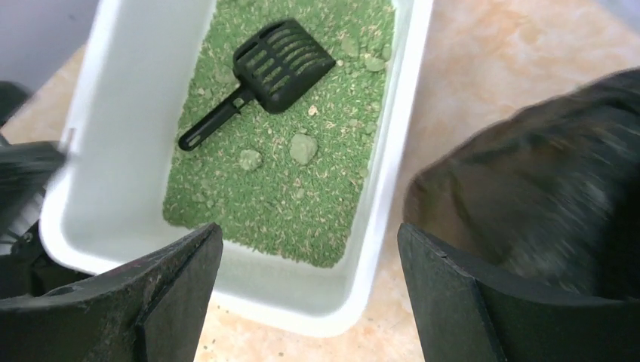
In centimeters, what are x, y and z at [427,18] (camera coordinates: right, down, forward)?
(9.3, -14.3, 28.1)

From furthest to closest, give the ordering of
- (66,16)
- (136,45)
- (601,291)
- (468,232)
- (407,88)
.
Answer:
(66,16) > (136,45) > (407,88) > (468,232) > (601,291)

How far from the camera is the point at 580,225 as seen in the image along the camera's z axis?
130mm

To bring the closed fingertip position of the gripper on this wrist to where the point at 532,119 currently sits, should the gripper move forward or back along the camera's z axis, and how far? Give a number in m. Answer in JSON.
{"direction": "forward", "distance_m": 0.028}

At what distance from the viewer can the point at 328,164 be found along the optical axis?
0.412 meters

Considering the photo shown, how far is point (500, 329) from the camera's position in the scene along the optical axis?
0.223ft

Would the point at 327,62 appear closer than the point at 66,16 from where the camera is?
Yes

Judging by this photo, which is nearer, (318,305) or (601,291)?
(601,291)

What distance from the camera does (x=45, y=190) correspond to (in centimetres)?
14.8

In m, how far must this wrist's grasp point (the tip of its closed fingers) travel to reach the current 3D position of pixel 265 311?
0.159

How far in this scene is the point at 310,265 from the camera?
1.369ft

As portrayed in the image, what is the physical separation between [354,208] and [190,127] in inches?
9.79

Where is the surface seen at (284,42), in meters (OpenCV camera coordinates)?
(-0.046, -0.178, 0.413)

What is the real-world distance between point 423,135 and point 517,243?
291mm

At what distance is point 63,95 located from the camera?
0.489 m

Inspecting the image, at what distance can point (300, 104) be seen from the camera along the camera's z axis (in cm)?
42.2

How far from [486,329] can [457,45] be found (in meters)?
0.426

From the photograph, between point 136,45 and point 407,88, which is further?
point 136,45

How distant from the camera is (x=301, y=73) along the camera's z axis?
40.2 centimetres

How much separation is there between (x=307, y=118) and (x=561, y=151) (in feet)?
1.013

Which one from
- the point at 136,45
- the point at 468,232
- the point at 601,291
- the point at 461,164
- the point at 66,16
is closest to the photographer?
the point at 601,291

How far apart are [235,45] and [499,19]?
348 mm

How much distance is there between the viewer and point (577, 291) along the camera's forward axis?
127mm

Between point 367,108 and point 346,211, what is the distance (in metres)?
0.132

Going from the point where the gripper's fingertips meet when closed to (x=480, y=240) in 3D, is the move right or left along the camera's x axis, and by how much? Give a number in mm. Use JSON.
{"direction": "right", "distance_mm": 81}

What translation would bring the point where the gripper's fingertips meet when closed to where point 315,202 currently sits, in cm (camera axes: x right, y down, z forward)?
(-0.1, 0.4, 26.5)

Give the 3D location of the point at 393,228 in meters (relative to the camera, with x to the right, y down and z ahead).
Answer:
(0.092, 0.057, 0.410)
